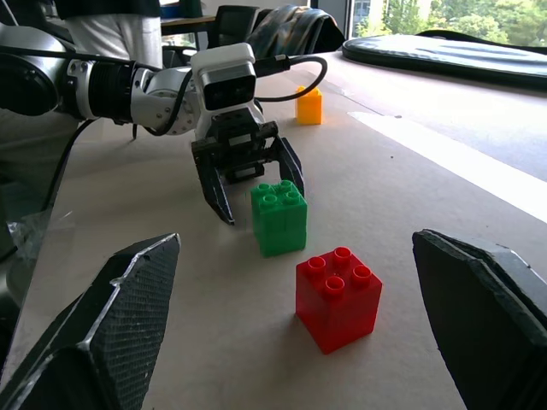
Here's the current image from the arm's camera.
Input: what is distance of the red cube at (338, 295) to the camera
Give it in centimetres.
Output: About 15.2cm
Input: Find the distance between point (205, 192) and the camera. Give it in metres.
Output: About 0.264m
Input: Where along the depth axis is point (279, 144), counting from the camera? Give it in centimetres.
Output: About 29.2cm
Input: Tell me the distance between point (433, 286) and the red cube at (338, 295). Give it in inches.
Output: About 2.7in
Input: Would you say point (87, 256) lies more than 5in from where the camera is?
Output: Yes
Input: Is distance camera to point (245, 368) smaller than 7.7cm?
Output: No
